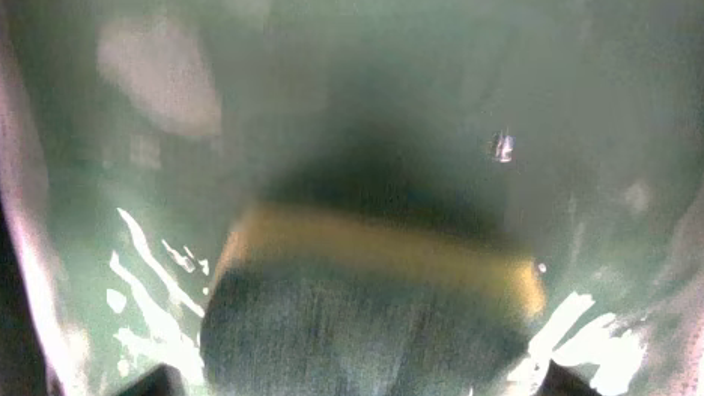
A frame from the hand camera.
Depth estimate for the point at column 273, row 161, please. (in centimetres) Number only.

11.4

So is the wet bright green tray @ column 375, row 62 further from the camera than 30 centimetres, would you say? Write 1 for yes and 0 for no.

0

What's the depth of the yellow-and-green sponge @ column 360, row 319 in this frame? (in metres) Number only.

0.098

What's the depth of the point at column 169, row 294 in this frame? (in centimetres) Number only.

12.9

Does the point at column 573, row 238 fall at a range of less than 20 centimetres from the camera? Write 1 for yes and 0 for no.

1

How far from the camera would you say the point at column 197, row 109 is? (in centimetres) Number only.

11.2

